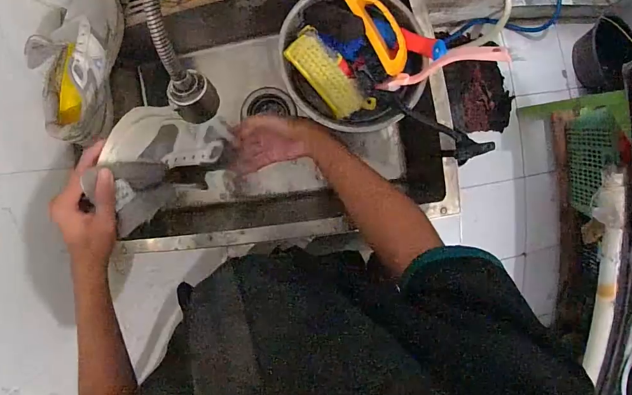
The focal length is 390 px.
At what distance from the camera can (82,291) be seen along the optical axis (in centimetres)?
36.6

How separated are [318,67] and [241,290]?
0.965 ft

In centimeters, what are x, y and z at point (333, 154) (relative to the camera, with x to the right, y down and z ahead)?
(2.4, -5.6, 51.3)

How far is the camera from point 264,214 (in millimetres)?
826

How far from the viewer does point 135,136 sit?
39.9 cm

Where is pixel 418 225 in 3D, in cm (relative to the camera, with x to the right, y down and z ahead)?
(11.9, 3.2, 43.8)

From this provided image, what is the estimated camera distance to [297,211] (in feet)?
2.786

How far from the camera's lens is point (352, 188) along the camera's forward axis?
491 mm

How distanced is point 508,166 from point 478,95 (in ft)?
0.940

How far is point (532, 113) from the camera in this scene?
1.264 meters

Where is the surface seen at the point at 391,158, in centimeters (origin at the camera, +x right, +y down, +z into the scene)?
(15.5, -7.5, 77.8)

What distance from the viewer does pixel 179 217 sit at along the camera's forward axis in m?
0.790

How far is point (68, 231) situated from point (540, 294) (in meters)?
1.538

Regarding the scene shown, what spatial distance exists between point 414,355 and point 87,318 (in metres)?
0.345

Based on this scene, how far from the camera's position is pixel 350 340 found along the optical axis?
0.317 m

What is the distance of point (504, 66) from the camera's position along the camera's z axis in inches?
49.38

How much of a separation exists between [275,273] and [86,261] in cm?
20.2
